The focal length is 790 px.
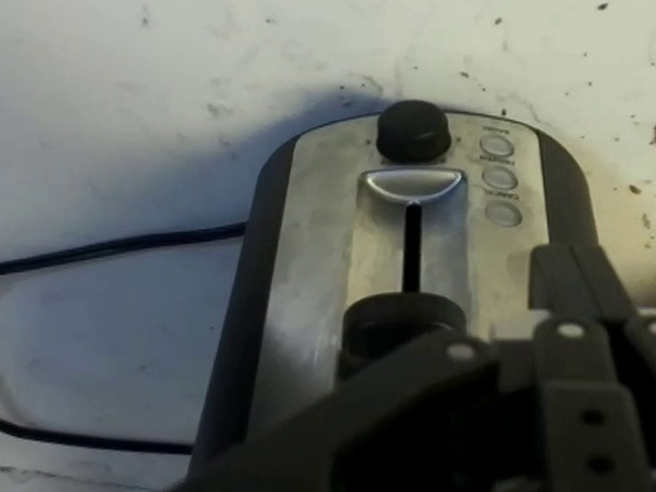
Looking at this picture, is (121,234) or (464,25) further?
(121,234)

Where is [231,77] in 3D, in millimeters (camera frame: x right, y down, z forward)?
(-41, -73, 350)

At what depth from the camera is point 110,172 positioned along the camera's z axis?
15.55 inches

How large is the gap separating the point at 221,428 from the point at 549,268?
14.8cm

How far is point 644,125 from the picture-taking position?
33.1 cm

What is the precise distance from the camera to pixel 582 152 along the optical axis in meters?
0.344

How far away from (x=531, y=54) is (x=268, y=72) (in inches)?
4.42

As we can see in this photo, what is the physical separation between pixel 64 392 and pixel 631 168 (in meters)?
0.368

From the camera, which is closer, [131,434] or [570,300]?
[570,300]

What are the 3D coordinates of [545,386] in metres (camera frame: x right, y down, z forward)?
(0.030, 0.020, 0.107)

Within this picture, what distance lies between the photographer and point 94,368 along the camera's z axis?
1.643 feet

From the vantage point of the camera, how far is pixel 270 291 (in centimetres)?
29.6

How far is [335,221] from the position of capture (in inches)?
11.87

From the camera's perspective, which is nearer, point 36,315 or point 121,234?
point 121,234

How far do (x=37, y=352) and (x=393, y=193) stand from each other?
0.287 m

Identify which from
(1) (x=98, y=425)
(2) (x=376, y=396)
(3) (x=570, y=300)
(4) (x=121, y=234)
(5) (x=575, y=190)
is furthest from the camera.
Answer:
(1) (x=98, y=425)

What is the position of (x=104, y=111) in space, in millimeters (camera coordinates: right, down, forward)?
(-99, -61, 372)

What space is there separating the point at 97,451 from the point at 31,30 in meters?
0.309

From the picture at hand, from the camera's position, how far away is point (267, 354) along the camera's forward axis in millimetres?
276

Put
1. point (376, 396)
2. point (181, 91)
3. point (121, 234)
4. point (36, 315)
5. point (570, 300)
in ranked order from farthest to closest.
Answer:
point (36, 315) > point (121, 234) > point (181, 91) > point (570, 300) > point (376, 396)

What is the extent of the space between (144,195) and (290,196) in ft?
0.348

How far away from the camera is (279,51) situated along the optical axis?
337 millimetres

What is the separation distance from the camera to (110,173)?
39.6 cm
